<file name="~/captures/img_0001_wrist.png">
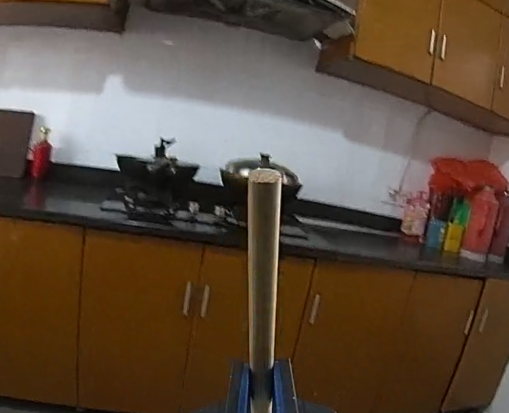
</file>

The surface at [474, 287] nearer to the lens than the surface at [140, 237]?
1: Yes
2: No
2
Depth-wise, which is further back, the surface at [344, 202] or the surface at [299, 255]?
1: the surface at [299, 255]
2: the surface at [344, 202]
2
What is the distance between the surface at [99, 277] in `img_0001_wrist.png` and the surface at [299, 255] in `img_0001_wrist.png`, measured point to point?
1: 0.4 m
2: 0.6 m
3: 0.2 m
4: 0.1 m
2
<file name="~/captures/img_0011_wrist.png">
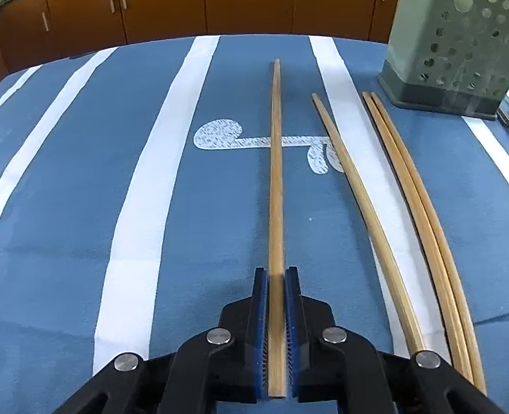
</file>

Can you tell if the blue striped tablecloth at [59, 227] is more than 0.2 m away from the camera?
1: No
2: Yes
1
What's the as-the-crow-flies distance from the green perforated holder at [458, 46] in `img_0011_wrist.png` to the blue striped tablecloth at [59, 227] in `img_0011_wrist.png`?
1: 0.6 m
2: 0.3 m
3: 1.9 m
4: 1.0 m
2
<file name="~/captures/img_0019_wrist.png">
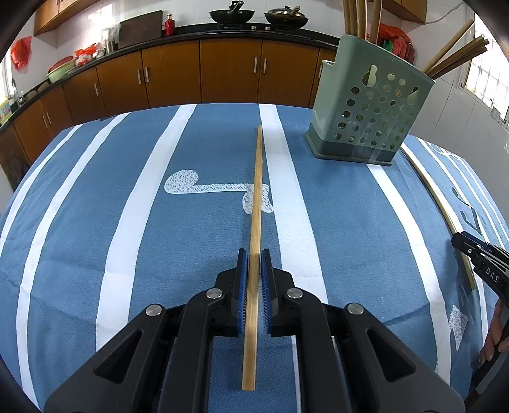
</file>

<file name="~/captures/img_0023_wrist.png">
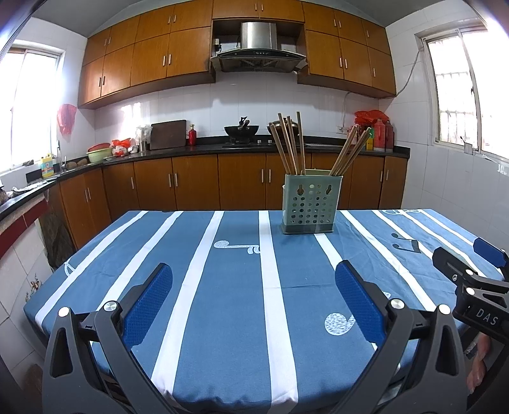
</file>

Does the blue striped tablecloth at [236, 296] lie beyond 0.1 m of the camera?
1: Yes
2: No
1
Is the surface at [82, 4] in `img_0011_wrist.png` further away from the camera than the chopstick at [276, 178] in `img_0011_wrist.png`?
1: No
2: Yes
2
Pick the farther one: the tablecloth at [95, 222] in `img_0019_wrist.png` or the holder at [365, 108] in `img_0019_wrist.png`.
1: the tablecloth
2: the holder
2
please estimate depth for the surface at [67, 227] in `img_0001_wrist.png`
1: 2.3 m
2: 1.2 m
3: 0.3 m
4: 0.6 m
2
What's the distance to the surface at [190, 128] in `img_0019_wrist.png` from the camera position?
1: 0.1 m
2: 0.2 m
2
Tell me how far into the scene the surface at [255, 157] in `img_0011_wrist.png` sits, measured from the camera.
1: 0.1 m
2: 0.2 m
2
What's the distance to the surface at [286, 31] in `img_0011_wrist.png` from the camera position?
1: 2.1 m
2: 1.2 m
2
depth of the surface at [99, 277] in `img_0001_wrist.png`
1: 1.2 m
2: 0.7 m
1
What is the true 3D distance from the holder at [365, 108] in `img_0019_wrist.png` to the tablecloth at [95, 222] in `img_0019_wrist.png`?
0.3 m.
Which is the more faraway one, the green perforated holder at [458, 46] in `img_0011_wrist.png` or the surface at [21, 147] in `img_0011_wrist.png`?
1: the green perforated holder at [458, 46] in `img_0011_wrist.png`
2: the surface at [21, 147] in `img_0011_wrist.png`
2
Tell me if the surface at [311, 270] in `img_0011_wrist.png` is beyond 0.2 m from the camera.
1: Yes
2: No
2
